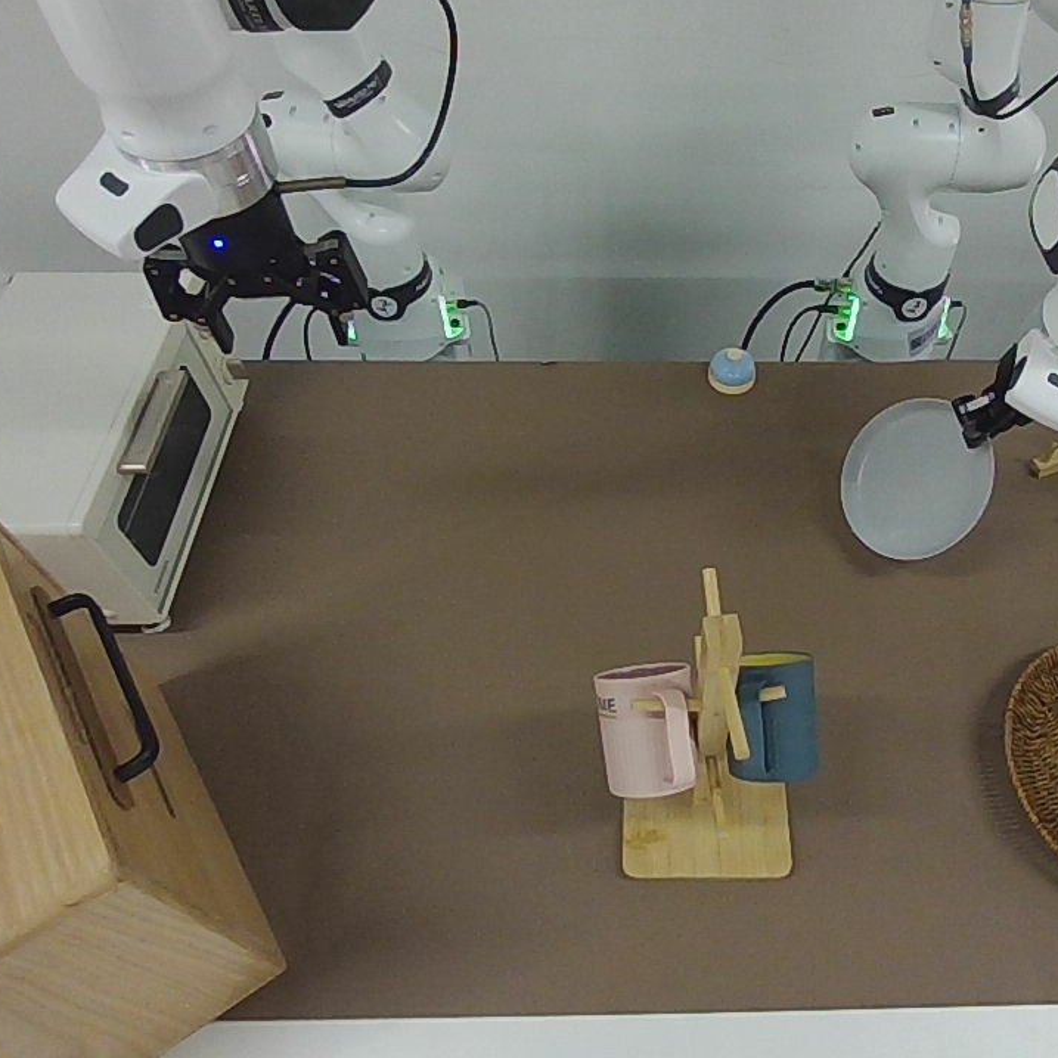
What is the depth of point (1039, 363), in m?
0.791
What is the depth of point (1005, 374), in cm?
86.6
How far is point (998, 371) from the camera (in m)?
0.879
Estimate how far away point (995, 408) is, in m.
0.896
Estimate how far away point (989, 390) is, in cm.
89.2
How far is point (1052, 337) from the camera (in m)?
0.779
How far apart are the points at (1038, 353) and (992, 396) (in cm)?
10.6
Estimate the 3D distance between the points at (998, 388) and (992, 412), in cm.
3.3
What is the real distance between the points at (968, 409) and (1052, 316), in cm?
14.7
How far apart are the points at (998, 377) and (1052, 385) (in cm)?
9.3
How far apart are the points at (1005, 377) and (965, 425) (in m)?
0.068
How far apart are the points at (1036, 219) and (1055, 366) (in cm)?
12.9
